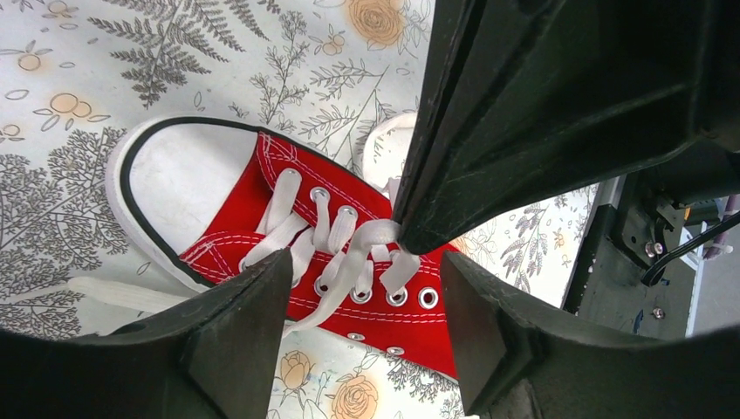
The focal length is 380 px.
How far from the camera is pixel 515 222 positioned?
0.922 feet

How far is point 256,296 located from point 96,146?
144 mm

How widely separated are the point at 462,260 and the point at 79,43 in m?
0.218

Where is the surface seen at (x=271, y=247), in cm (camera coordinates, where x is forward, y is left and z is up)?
(15.9, 4.2, -1.4)

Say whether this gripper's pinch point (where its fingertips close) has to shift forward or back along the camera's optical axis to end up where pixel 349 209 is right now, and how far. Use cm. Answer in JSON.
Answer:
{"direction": "forward", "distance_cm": 3.2}

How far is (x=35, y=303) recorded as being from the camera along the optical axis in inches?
6.41

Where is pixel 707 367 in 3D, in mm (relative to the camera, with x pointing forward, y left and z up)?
(36, -33, -15)

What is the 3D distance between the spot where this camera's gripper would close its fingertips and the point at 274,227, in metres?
0.046

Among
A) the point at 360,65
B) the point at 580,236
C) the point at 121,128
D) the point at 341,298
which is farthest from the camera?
the point at 580,236

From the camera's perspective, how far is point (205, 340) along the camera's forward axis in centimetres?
7.3

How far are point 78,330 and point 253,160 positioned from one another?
0.109m

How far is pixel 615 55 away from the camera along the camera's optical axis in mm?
83

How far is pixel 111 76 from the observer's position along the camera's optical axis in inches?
7.60

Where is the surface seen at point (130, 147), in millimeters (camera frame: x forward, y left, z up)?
(150, 97, 27)

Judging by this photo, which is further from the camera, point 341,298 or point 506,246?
point 506,246

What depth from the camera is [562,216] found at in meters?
0.302

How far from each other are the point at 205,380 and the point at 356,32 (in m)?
0.245

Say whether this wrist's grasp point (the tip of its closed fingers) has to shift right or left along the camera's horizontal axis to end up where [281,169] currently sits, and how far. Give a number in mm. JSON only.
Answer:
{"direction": "left", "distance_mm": 40}

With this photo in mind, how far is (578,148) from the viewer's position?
0.336 ft

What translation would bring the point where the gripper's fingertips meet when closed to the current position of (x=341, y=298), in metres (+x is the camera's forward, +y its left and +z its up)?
(0.001, 0.010, -0.015)

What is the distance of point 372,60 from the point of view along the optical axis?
26.0 centimetres

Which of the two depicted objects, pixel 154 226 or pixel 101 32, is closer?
pixel 154 226

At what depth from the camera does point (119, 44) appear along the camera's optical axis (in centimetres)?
19.8

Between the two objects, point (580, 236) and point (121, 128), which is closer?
point (121, 128)

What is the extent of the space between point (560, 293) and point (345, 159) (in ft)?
0.633

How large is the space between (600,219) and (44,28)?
39.4cm

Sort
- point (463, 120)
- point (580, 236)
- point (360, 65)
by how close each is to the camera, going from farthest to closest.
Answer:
1. point (580, 236)
2. point (360, 65)
3. point (463, 120)
